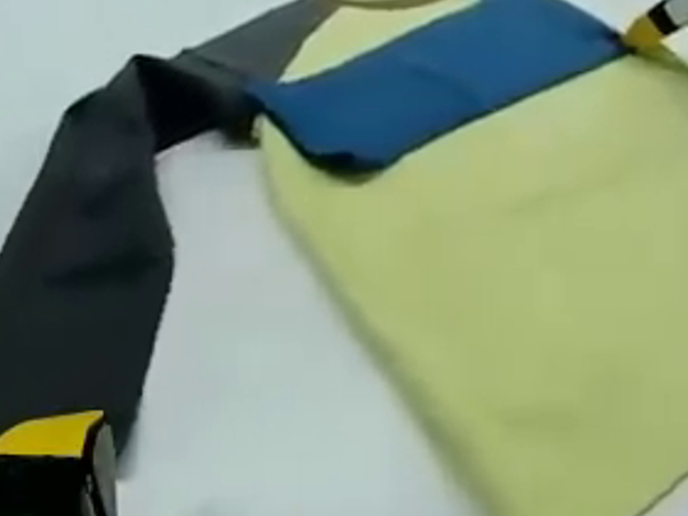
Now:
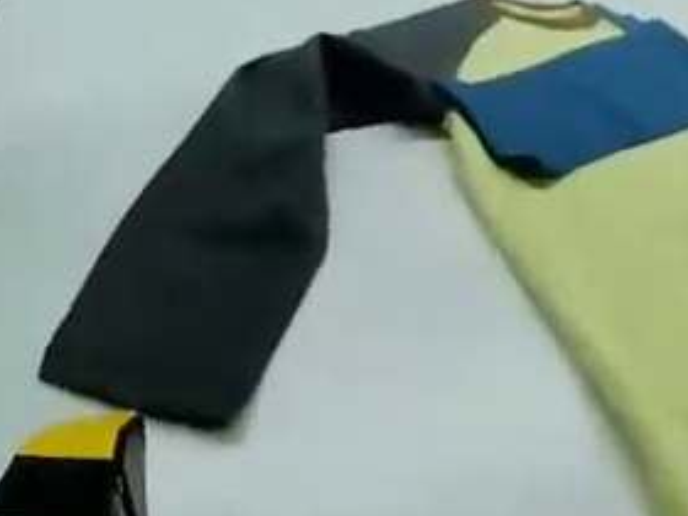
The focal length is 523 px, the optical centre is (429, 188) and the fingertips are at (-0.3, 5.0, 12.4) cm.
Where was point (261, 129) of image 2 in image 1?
[94, 166]
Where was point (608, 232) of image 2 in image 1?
[443, 218]
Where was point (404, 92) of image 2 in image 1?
[210, 107]
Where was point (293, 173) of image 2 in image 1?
[130, 203]
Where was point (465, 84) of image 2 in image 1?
[285, 85]
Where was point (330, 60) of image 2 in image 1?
[147, 85]
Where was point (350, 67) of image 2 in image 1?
[163, 89]
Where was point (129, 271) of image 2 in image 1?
[3, 333]
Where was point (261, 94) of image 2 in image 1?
[90, 132]
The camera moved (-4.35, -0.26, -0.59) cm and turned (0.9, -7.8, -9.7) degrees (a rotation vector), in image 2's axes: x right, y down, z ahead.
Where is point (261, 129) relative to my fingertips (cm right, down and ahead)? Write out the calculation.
In image 1: (94, 166)
Lens distortion: too large to triangulate
Depth: about 26.6 cm
Right of the camera: about -8.9 cm
Down from the camera: about -3.2 cm
Offset = (right, down, depth) - fingertips = (-8.9, -3.2, 26.6) - (-0.3, 5.0, 12.4) = (-8.6, -8.2, 14.2) cm
Between the fingers? no
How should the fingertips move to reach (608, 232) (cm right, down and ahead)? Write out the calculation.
In image 1: (443, 218)
Lens distortion: too large to triangulate
Depth: about 25.7 cm
Right of the camera: about 9.2 cm
Down from the camera: about 2.2 cm
Offset = (right, down, depth) - fingertips = (9.2, 2.2, 25.7) - (-0.3, 5.0, 12.4) = (9.5, -2.8, 13.3) cm
Between the fingers? no
